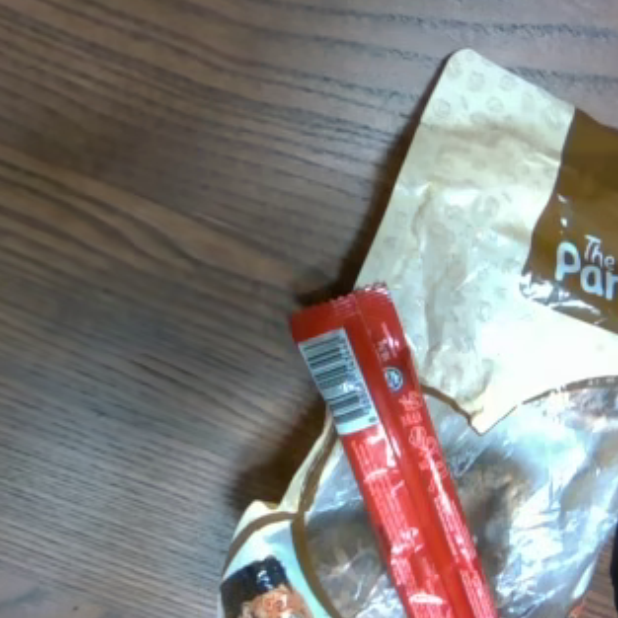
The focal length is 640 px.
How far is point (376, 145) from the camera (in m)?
0.203
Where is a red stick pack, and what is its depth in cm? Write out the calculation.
Position in the image: (346, 330)
Edges: (365, 496), (444, 466)
Apparent span = √((444 − 365)² + (496 − 466)²) = 85 px
True span ≈ 2.7 cm
Distance from the camera = focal length × true span / apparent span = 640 × 2.7 / 85 = 20.3 cm
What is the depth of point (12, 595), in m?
0.254
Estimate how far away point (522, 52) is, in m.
0.195
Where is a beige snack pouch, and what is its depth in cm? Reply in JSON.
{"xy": [613, 289], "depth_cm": 19.2}
